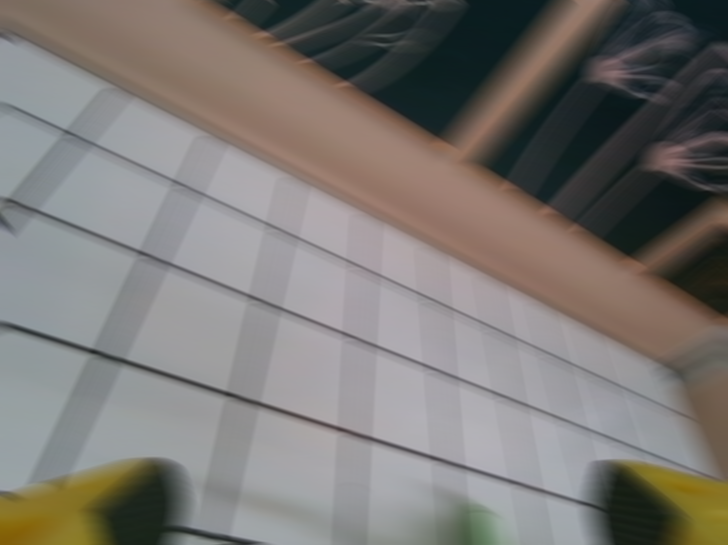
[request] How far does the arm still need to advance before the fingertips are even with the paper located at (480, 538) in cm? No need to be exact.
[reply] 22 cm
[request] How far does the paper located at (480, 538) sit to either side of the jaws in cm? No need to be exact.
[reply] Right by 8 cm
